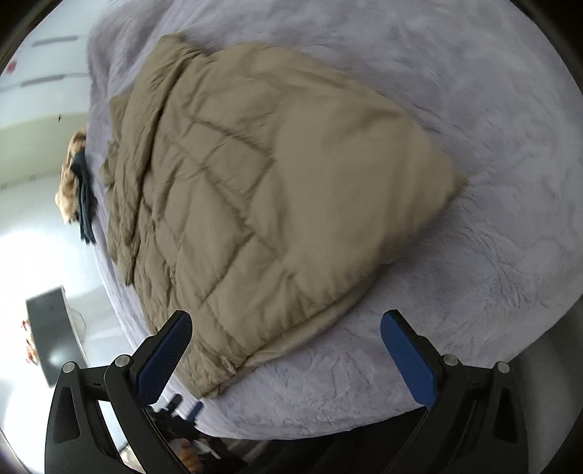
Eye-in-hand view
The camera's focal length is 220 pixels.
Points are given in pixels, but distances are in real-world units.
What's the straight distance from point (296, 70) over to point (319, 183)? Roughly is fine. 8 cm.
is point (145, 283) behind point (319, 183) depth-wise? Yep.
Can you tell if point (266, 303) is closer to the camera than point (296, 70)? Nope.
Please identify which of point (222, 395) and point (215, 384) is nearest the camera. Point (215, 384).
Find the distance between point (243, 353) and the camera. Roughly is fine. 21 cm.
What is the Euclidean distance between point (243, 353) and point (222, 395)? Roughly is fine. 23 cm.
